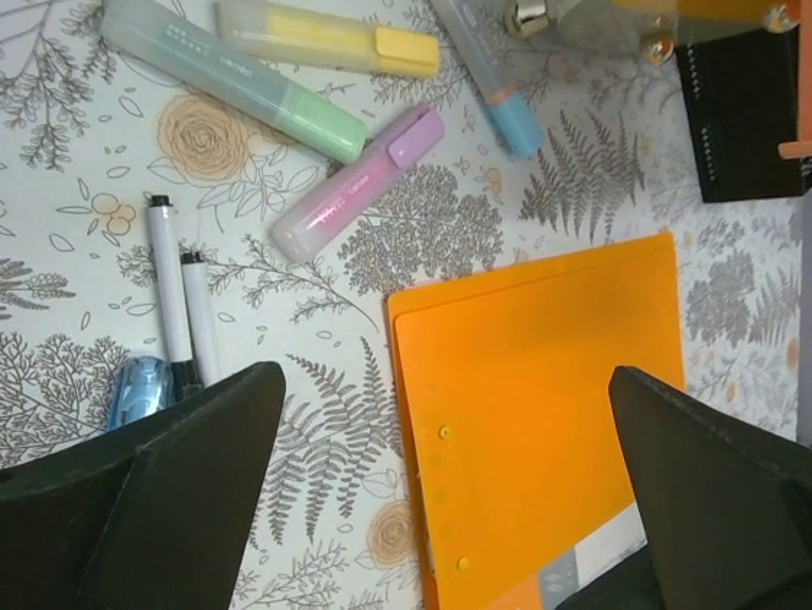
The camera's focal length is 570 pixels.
To push the yellow highlighter located at (268, 29) off the farther of the photo's left and right edges, which side of it do I poke, left or right?
=> Left
Scanning sideways across the image, starting from which edge, left or right, would the yellow highlighter located at (268, 29) turn up sooner?
=> Left
If a cloth were dragged sideways across the view toward the left, which would be the final one it met, the green highlighter located at (139, 25) or the lilac highlighter located at (335, 203)?
=> The green highlighter
